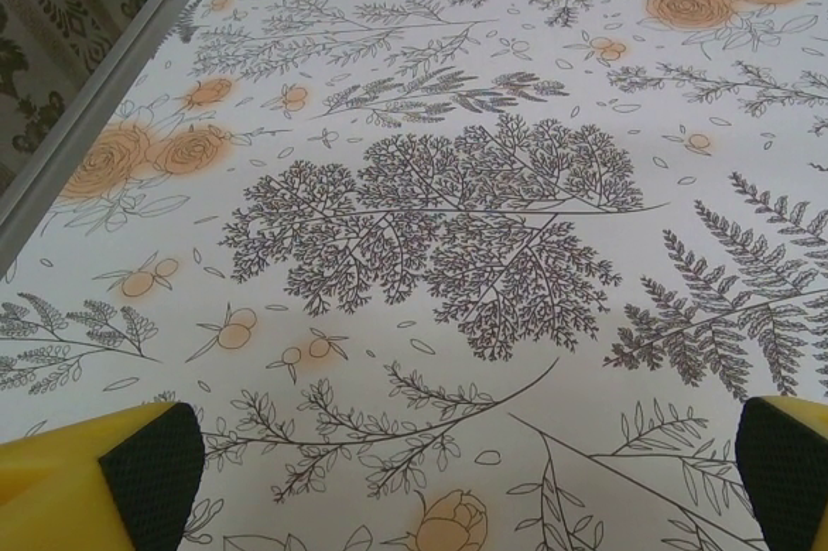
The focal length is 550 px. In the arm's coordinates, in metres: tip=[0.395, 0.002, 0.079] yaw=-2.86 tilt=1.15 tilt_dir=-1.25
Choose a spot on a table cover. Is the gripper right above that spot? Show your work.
Table cover: pixel (491, 182)
Where the gripper would land: (490, 511)
Error right in the picture ≈ 0.006 m
Error up in the picture ≈ 0.113 m
Picture right, in the arm's axes = (cos(yaw), sin(yaw)) = (cos(-2.86), sin(-2.86)) = (-0.961, -0.278)
Picture up, in the arm's axes = (-sin(yaw), cos(yaw)) = (0.278, -0.961)
Move = error right · picture right + error up · picture up = 0.006 · (-0.961, -0.278) + 0.113 · (0.278, -0.961) = (0.026, -0.110) m
New position = tip + move = (0.395, 0.002) + (0.026, -0.110) = (0.421, -0.108) m
Distance to move = √(0.026² + (-0.110)²) = 0.113 m
Lined up (within 0.02 m)? 0.113 ≥ 0.02, so no
